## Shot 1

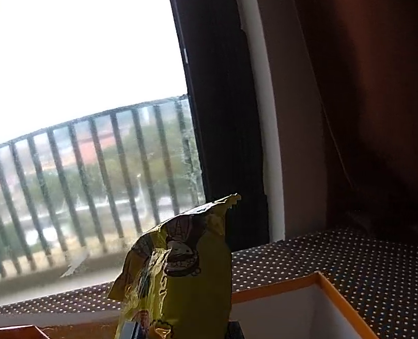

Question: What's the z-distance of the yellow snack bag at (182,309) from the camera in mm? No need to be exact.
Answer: Looks like 113 mm.

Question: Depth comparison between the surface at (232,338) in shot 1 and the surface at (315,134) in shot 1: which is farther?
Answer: The surface at (315,134) in shot 1, by depth.

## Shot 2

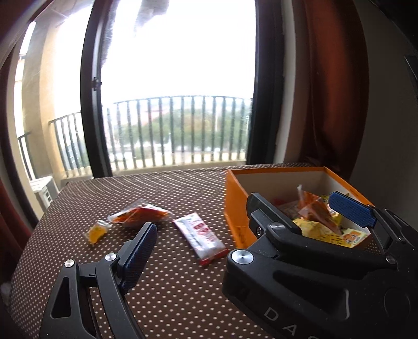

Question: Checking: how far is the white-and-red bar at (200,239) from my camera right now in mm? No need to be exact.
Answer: It's roughly 276 mm from the lens.

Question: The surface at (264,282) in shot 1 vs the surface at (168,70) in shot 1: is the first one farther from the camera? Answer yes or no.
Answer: no

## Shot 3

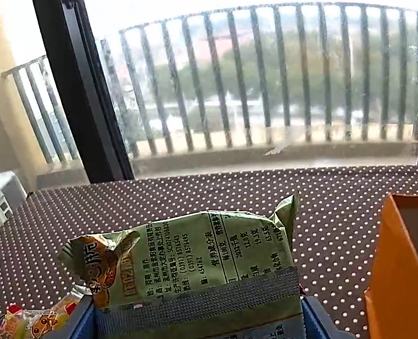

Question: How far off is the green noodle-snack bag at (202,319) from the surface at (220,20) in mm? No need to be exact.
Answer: The distance is about 570 mm.

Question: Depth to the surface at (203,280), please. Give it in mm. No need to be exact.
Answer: It's 97 mm away.

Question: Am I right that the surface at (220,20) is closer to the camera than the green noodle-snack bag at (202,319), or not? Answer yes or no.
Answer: no

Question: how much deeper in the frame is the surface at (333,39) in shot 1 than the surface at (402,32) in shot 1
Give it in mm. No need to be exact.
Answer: That's about 82 mm.

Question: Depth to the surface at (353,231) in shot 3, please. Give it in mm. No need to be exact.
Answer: It's about 333 mm away.

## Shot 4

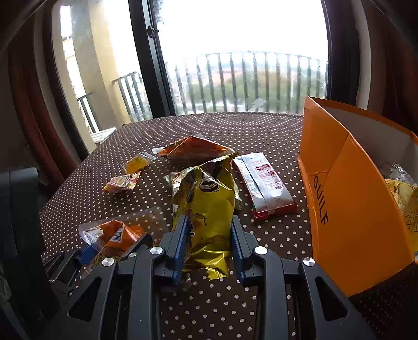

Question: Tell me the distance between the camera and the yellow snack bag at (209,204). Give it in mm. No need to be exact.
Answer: 107 mm, roughly.

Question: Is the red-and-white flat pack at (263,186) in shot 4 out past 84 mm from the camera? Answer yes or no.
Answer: yes

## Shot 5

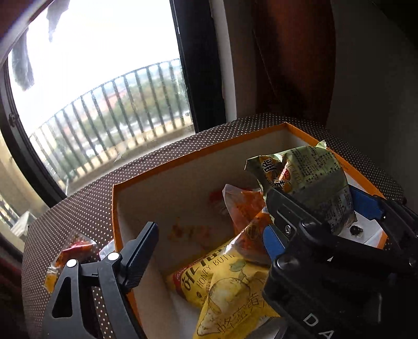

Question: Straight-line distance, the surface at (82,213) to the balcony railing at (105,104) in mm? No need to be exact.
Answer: It comes to 372 mm.

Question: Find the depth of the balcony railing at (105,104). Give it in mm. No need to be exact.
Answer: 415 mm from the camera.

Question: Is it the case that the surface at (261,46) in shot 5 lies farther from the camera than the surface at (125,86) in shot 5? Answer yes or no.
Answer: no

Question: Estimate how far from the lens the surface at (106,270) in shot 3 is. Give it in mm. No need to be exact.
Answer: About 100 mm.

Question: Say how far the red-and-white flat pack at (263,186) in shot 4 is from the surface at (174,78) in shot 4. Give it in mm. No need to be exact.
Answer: I get 603 mm.

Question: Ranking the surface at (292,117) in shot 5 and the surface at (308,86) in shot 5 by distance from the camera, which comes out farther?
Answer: The surface at (292,117) in shot 5, by depth.

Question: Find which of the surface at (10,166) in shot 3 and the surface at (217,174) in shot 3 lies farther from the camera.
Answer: The more distant is the surface at (10,166) in shot 3.

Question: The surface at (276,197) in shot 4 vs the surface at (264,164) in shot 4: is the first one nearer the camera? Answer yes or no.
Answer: yes

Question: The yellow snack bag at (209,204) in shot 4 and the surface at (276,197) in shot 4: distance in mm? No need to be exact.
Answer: The distance is about 105 mm.

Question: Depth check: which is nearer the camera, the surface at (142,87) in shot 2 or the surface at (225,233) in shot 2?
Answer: The surface at (225,233) in shot 2, by the look of it.

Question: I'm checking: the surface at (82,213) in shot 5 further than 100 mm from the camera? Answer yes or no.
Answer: yes

